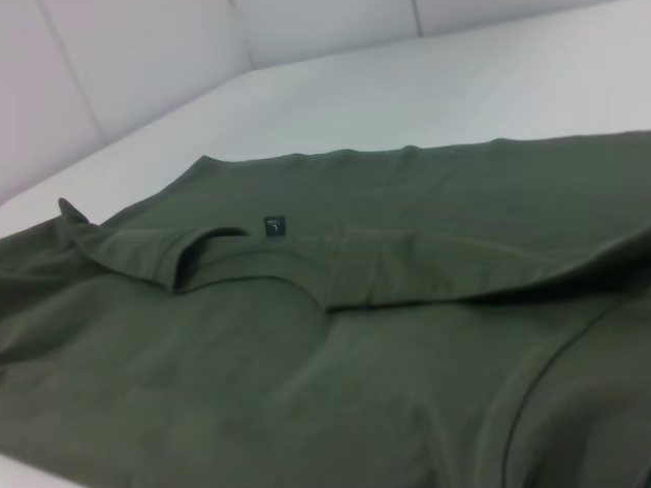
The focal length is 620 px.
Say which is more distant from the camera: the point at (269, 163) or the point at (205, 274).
point at (269, 163)
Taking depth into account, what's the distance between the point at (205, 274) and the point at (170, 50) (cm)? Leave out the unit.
78.7
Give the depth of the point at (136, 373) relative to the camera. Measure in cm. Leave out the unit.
36.6
